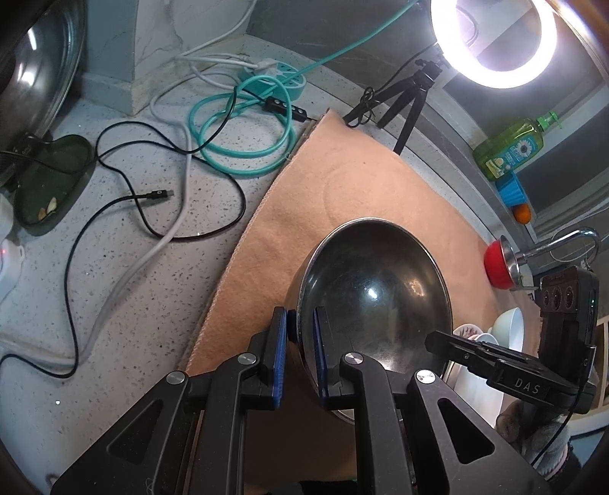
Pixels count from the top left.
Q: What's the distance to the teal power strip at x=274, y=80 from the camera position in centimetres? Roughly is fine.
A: About 23 cm.
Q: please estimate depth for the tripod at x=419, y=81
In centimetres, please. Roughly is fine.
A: About 24 cm.
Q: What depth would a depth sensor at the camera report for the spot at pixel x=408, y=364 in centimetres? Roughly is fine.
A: About 16 cm.
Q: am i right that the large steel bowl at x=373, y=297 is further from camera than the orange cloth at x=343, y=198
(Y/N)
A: N.
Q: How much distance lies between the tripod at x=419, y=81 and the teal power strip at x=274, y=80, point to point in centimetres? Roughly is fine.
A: About 21 cm.
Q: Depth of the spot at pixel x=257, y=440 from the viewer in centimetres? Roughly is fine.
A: About 14 cm.
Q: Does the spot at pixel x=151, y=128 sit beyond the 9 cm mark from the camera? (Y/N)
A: Y.
